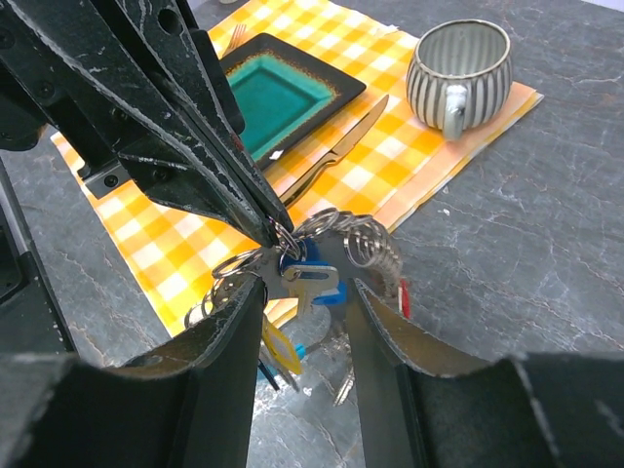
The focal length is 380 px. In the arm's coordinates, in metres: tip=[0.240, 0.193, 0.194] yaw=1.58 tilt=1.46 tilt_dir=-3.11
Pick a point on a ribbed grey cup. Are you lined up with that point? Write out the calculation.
Ribbed grey cup: at (460, 78)
Going straight down, the gripper lands at: (314, 306)
Error right in the picture ≈ 0.121 m
Error up in the picture ≈ 0.235 m
Picture right, in the arm's axes = (cos(yaw), sin(yaw)) = (cos(1.58), sin(1.58)) = (-0.009, 1.000)
Picture up, in the arm's axes = (-sin(yaw), cos(yaw)) = (-1.000, -0.009)
Move = error right * picture right + error up * picture up = 0.121 * (-0.009, 1.000) + 0.235 * (-1.000, -0.009) = (-0.236, 0.119) m
Target = tip + move = (0.240, 0.193) + (-0.236, 0.119) = (0.004, 0.312) m
Length of the move = sqrt((-0.236)^2 + 0.119^2) = 0.264 m
Lined up (within 0.02 m)? 0.264 >= 0.02, so no
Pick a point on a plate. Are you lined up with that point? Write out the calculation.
Plate: at (287, 92)
Going straight down, the gripper lands at: (314, 306)
Error right in the picture ≈ -0.055 m
Error up in the picture ≈ 0.349 m
Picture right, in the arm's axes = (cos(yaw), sin(yaw)) = (cos(1.58), sin(1.58)) = (-0.009, 1.000)
Picture up, in the arm's axes = (-sin(yaw), cos(yaw)) = (-1.000, -0.009)
Move = error right * picture right + error up * picture up = -0.055 * (-0.009, 1.000) + 0.349 * (-1.000, -0.009) = (-0.349, -0.058) m
Target = tip + move = (0.240, 0.193) + (-0.349, -0.058) = (-0.109, 0.135) m
Length of the move = sqrt((-0.349)^2 + (-0.058)^2) = 0.354 m
Lined up (within 0.02 m)? 0.354 >= 0.02, so no
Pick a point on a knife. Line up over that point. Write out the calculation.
Knife: at (354, 136)
Going straight down, the gripper lands at: (314, 306)
Error right in the picture ≈ 0.022 m
Error up in the picture ≈ 0.262 m
Picture right, in the arm's axes = (cos(yaw), sin(yaw)) = (cos(1.58), sin(1.58)) = (-0.009, 1.000)
Picture up, in the arm's axes = (-sin(yaw), cos(yaw)) = (-1.000, -0.009)
Move = error right * picture right + error up * picture up = 0.022 * (-0.009, 1.000) + 0.262 * (-1.000, -0.009) = (-0.262, 0.020) m
Target = tip + move = (0.240, 0.193) + (-0.262, 0.020) = (-0.022, 0.213) m
Length of the move = sqrt((-0.262)^2 + 0.020^2) = 0.263 m
Lined up before moving (within 0.02 m)? 0.263 >= 0.02, so no
